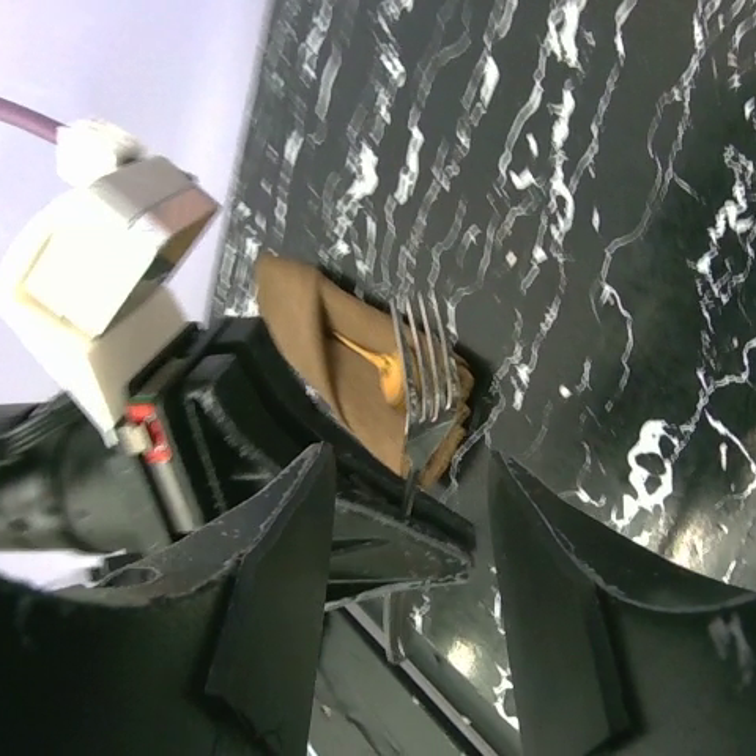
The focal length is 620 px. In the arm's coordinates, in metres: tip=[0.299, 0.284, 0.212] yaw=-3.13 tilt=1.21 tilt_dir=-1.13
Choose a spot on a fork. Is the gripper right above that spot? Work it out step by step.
Fork: pixel (440, 358)
Spot straight below the gripper: (733, 467)
Error right in the image ≈ -0.169 m
Error up in the image ≈ 0.074 m
Image right, in the arm's axes = (cos(yaw), sin(yaw)) = (cos(-3.13), sin(-3.13)) = (-1.000, -0.012)
Image up, in the arm's axes = (-sin(yaw), cos(yaw)) = (0.012, -1.000)
Move = error right × image right + error up × image up = -0.169 × (-1.000, -0.012) + 0.074 × (0.012, -1.000) = (0.170, -0.072) m
New position = tip + move = (0.299, 0.284) + (0.170, -0.072) = (0.469, 0.212) m
Distance to move = √(0.170² + (-0.072)²) = 0.185 m
Lined up (within 0.02 m)? 0.185 ≥ 0.02, so no
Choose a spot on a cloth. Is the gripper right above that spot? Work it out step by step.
Cloth: pixel (303, 306)
Spot straight below the gripper: (733, 467)
Error right in the image ≈ -0.303 m
Error up in the image ≈ 0.135 m
Image right, in the arm's axes = (cos(yaw), sin(yaw)) = (cos(-3.13), sin(-3.13)) = (-1.000, -0.012)
Image up, in the arm's axes = (-sin(yaw), cos(yaw)) = (0.012, -1.000)
Move = error right × image right + error up × image up = -0.303 × (-1.000, -0.012) + 0.135 × (0.012, -1.000) = (0.305, -0.131) m
New position = tip + move = (0.299, 0.284) + (0.305, -0.131) = (0.604, 0.153) m
Distance to move = √(0.305² + (-0.131)²) = 0.332 m
Lined up (within 0.02 m)? 0.332 ≥ 0.02, so no
